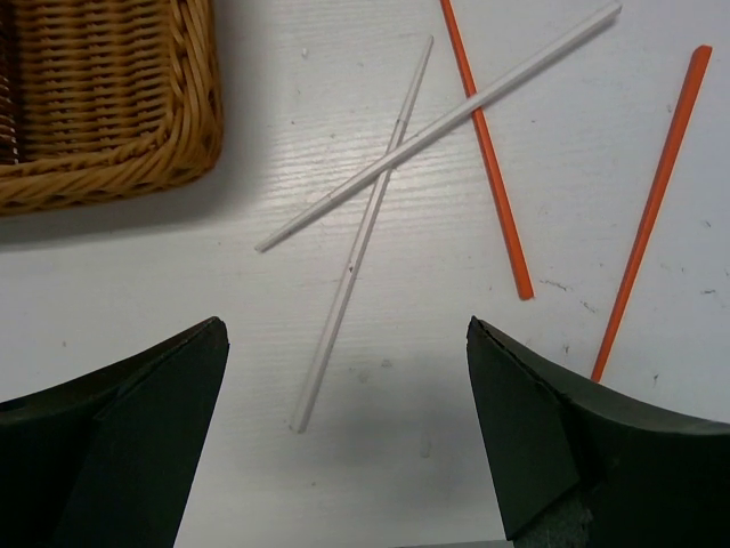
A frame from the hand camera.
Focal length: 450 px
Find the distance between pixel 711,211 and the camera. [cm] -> approximately 23.9 centimeters
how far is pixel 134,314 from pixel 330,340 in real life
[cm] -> approximately 11.6 centimeters
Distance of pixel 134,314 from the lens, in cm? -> approximately 25.8 centimeters
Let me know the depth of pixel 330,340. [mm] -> approximately 250 millimeters
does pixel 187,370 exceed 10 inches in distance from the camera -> no
